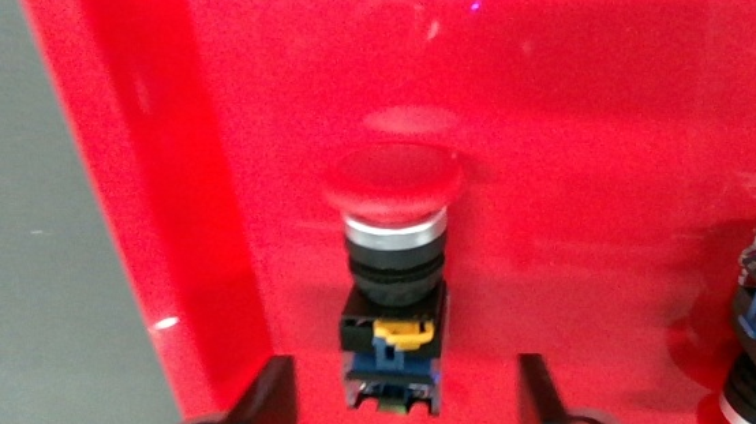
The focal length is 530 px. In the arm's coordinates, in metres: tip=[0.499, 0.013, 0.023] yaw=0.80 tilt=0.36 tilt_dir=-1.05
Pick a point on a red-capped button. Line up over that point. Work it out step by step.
Red-capped button: pixel (392, 184)
Where the gripper would land: (407, 400)
Offset right in the image ≈ -0.002 m
Offset up in the image ≈ 0.071 m
Image right, in the arm's axes = (cos(yaw), sin(yaw)) = (cos(0.80), sin(0.80)) = (0.697, 0.717)
Image up, in the arm's axes = (-sin(yaw), cos(yaw)) = (-0.717, 0.697)
Move = offset right · image right + offset up · image up = -0.002 · (0.697, 0.717) + 0.071 · (-0.717, 0.697) = (-0.052, 0.048) m
Target = tip + move = (0.499, 0.013) + (-0.052, 0.048) = (0.447, 0.061) m
Length of the move = √((-0.052)² + 0.048²) = 0.071 m
Already lined up (within 0.02 m)? 0.071 ≥ 0.02, so no
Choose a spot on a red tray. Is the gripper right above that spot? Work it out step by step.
Red tray: pixel (637, 52)
Where the gripper would land: (407, 400)
Offset right in the image ≈ 0.062 m
Offset up in the image ≈ 0.101 m
Image right, in the arm's axes = (cos(yaw), sin(yaw)) = (cos(0.80), sin(0.80)) = (0.697, 0.717)
Image up, in the arm's axes = (-sin(yaw), cos(yaw)) = (-0.717, 0.697)
Move = offset right · image right + offset up · image up = 0.062 · (0.697, 0.717) + 0.101 · (-0.717, 0.697) = (-0.029, 0.115) m
Target = tip + move = (0.499, 0.013) + (-0.029, 0.115) = (0.470, 0.128) m
Length of the move = √((-0.029)² + 0.115²) = 0.119 m
Lined up (within 0.02 m)? 0.119 ≥ 0.02, so no
